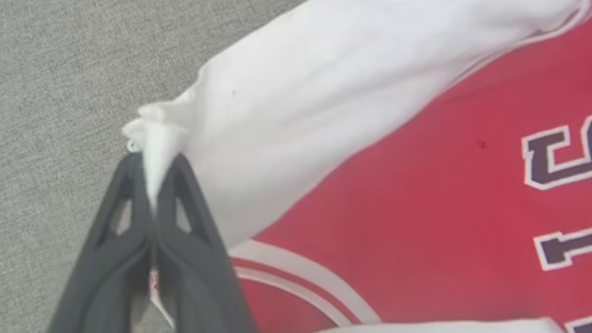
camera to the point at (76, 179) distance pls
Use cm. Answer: Approximately 21.4cm.
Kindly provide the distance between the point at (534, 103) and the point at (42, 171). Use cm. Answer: Approximately 21.3cm.
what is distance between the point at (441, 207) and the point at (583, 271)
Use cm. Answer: Approximately 5.7cm.
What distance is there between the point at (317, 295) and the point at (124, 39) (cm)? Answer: Approximately 14.5cm.
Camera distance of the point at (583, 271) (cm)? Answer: Approximately 22.4cm.
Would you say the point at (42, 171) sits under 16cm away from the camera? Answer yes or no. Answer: No.
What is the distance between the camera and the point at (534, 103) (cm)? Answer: Approximately 23.5cm.
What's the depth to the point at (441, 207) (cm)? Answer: Approximately 22.1cm.
